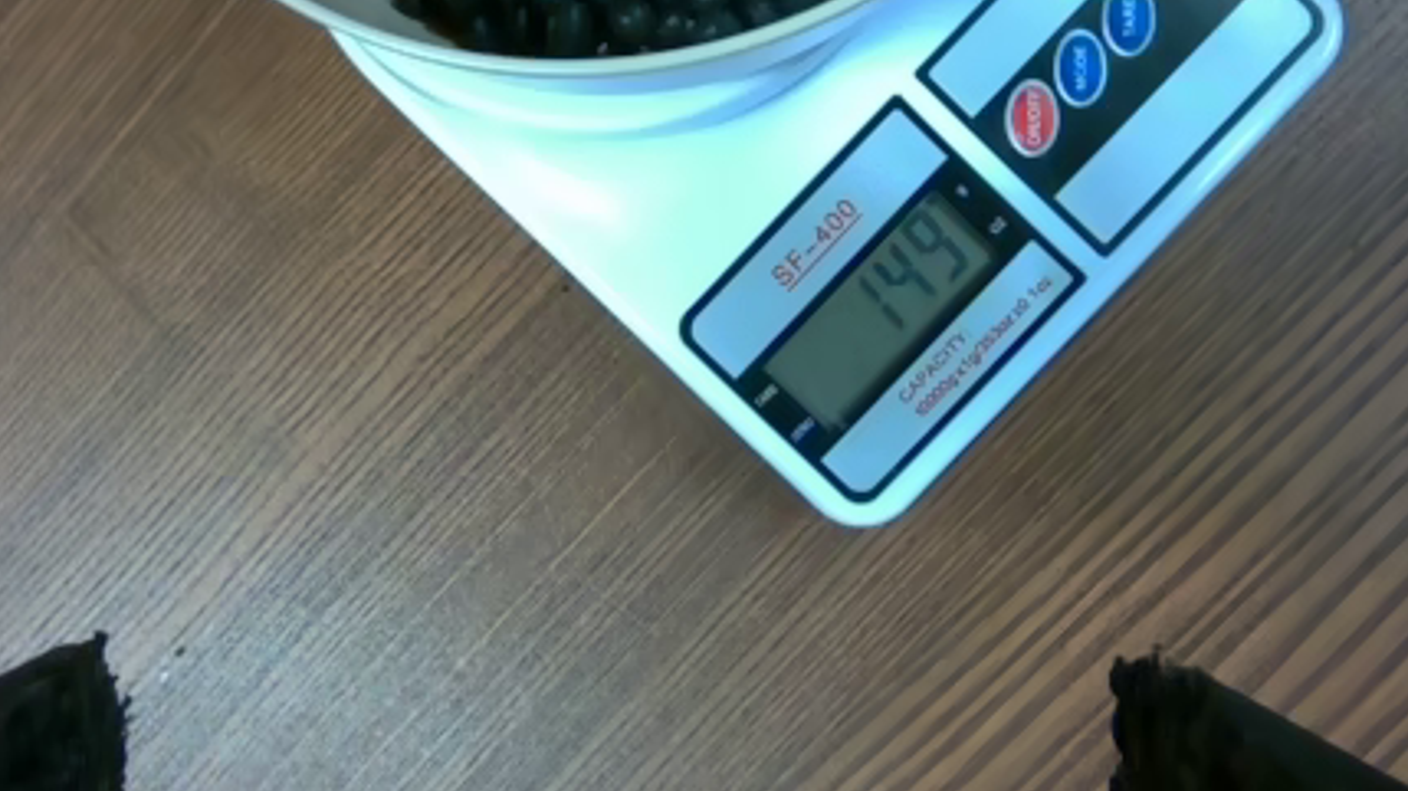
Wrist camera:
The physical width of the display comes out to two centimetres.
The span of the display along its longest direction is five centimetres.
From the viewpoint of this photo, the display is twenty-two centimetres away.
